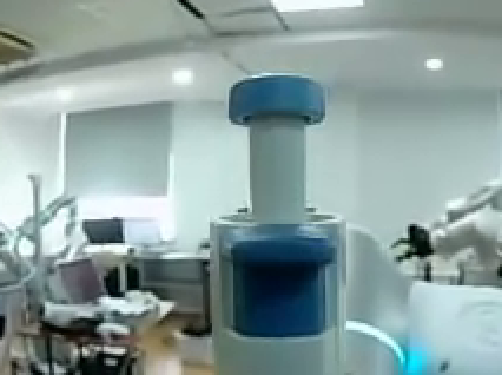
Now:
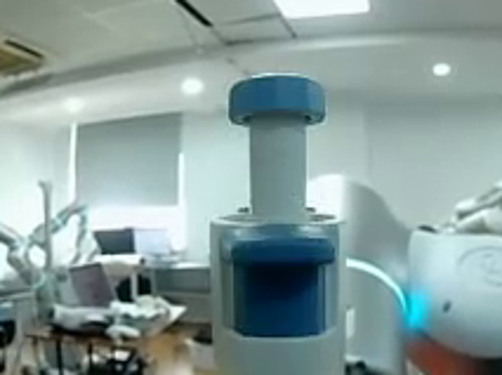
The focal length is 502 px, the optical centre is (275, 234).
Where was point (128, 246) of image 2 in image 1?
[117, 236]
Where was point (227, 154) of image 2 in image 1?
[218, 144]
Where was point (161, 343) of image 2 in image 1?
[150, 337]
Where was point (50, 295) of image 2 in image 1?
[40, 289]
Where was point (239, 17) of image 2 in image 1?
[231, 9]
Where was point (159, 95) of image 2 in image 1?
[149, 85]
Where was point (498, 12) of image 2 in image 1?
[492, 9]
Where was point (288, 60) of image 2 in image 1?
[281, 53]
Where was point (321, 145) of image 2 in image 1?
[312, 136]
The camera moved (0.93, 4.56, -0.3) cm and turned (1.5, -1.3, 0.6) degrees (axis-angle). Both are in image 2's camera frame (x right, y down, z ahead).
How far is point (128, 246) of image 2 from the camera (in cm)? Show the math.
Match in image 1: (117, 236)
Lens distortion: too large to triangulate
Depth by eye: about 578.7 cm
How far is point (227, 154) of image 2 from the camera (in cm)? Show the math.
Match in image 1: (218, 144)
Lens distortion: small
Without the rotation = (218, 144) rotated by (-1.5, 1.3, -0.6) degrees = (229, 158)
Shift in y = 158 - 154 = 4 px, too small to triangulate
Depth by eye: about 557.3 cm
